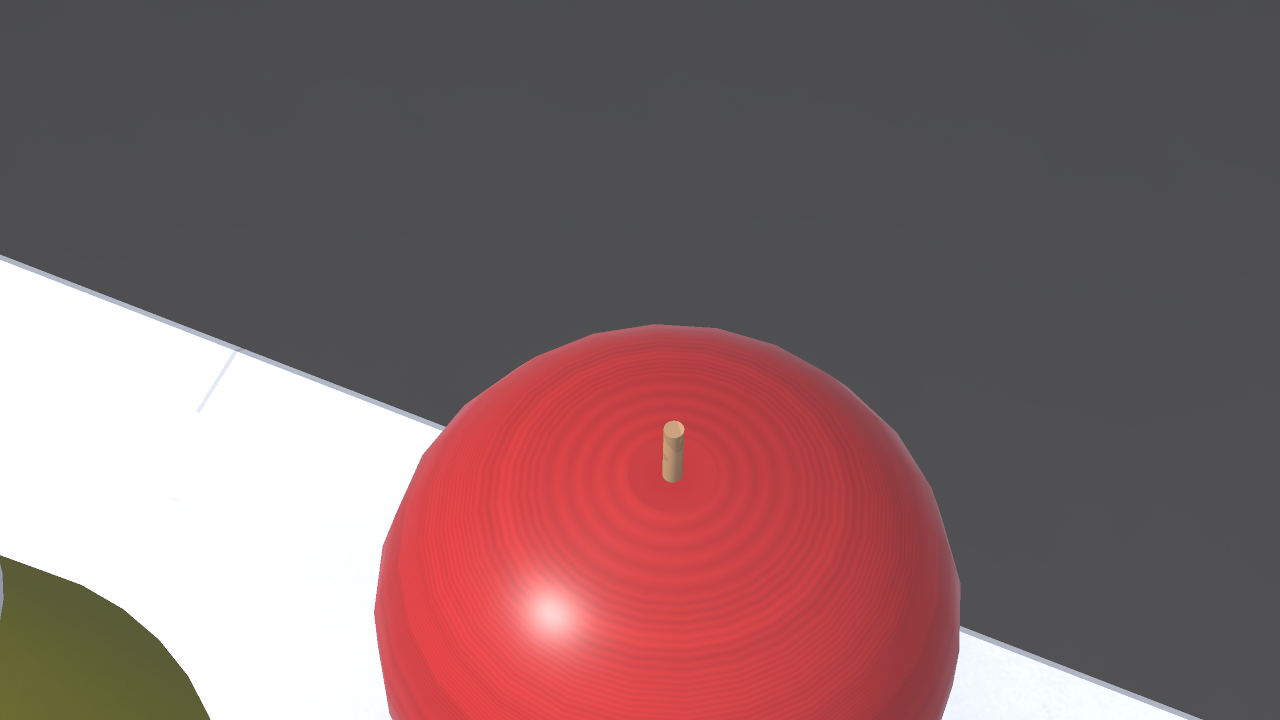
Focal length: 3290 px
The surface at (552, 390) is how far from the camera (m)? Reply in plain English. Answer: The distance between the lens and the surface at (552, 390) is 0.42 m.
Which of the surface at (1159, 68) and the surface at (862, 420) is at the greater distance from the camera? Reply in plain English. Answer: Depth comparison of the surface at (1159, 68) and the surface at (862, 420): the farther is the surface at (1159, 68).
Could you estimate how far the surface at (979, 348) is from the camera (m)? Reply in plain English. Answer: Along the camera's viewing axis, the surface at (979, 348) is 1.34 m out.
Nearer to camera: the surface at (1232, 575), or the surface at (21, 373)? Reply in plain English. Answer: Between the surface at (21, 373) and the surface at (1232, 575), the nearer to the camera turns out to be the surface at (21, 373).
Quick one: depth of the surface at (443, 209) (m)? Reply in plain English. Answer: In this image, the depth of the surface at (443, 209) is roughly 1.38 m.
